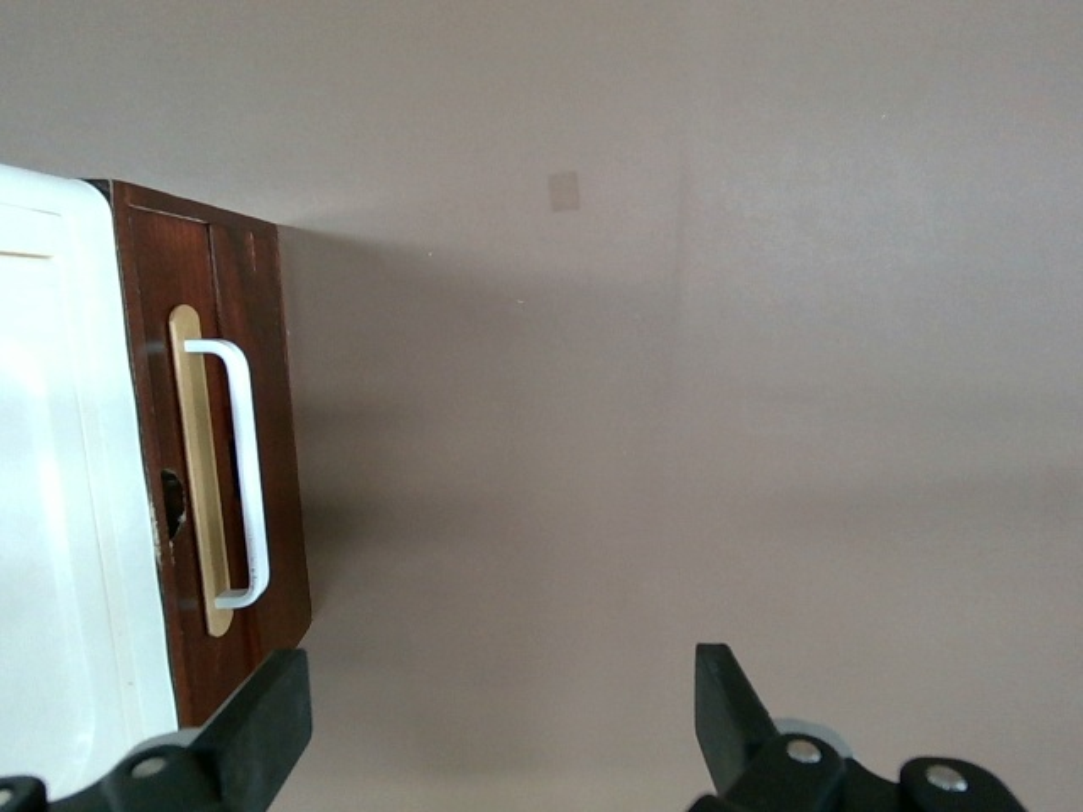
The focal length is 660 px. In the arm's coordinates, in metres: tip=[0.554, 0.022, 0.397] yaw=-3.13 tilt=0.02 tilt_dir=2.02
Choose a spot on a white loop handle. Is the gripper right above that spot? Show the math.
White loop handle: pixel (234, 599)
Going straight down, the gripper lands at: (524, 391)
Offset right in the image ~ -0.183 m
Offset up in the image ~ -0.109 m
Image right, in the arm's axes = (cos(yaw), sin(yaw)) = (cos(-3.13), sin(-3.13)) = (-1.000, -0.012)
Image up, in the arm's axes = (-sin(yaw), cos(yaw)) = (0.012, -1.000)
Move = offset right * image right + offset up * image up = -0.183 * (-1.000, -0.012) + (-0.109) * (0.012, -1.000) = (0.182, 0.111) m
Goal = tip + move = (0.554, 0.022) + (0.182, 0.111) = (0.736, 0.133) m
Distance to move = sqrt(0.182**2 + 0.111**2) = 0.213 m
Lined up (within 0.02 m)? 0.213 >= 0.02, so no
